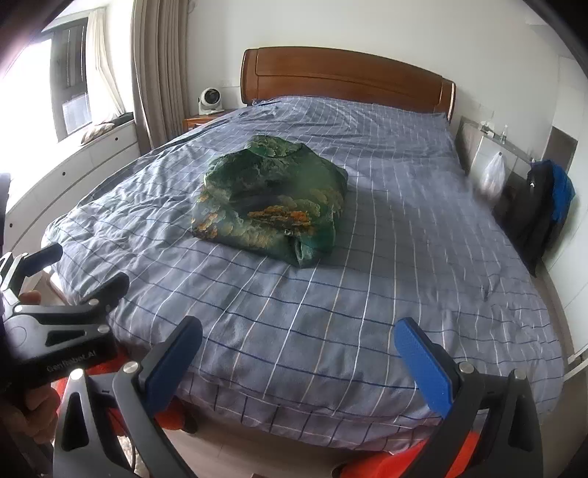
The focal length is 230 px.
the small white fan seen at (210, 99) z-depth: 1.64 m
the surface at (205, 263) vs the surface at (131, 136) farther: the surface at (131, 136)
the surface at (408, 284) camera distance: 0.35 m
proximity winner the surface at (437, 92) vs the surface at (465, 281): the surface at (465, 281)
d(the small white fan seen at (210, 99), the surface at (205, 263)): 2.04 m
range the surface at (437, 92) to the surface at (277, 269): 1.95 m
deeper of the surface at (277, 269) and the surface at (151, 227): the surface at (151, 227)
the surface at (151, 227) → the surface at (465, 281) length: 0.69 m
